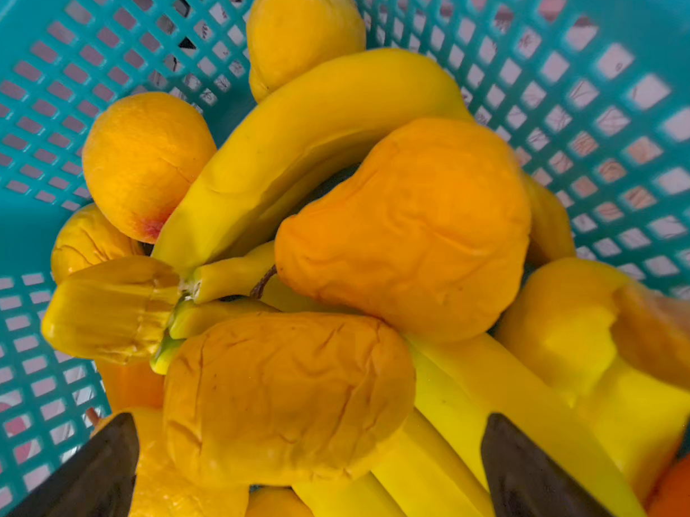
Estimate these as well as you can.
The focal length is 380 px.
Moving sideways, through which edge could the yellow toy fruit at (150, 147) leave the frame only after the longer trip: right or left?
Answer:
right
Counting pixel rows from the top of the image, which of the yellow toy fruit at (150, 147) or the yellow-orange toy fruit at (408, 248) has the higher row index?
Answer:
the yellow-orange toy fruit
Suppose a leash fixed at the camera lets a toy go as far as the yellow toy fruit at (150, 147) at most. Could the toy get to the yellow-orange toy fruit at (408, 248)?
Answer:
yes
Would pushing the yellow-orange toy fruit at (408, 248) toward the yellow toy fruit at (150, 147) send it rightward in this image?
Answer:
no
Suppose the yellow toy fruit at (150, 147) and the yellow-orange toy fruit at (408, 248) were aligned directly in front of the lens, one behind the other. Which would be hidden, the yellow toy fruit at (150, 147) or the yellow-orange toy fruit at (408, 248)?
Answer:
the yellow toy fruit
